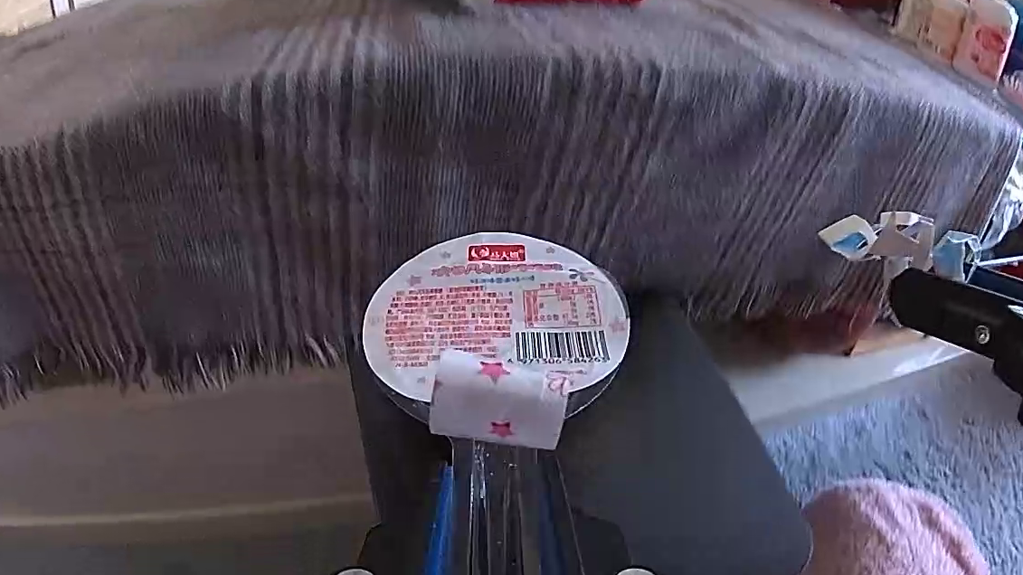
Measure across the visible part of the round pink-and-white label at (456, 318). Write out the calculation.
Physical size: about 6.8 cm
Edges: (363, 316), (629, 323)
Apparent size = sqrt((629 - 363)^2 + (323 - 316)^2) = 266 px
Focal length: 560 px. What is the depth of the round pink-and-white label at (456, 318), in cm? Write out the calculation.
Depth = focal length * physical size / apparent size = 560 * 6.8 / 266 = 14.3 cm
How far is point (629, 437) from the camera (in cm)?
26.1
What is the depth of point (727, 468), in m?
0.25
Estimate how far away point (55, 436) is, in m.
0.36
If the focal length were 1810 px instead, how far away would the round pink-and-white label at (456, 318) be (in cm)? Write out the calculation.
Depth = focal length * physical size / apparent size = 1810 * 6.8 / 266 = 46.3 cm
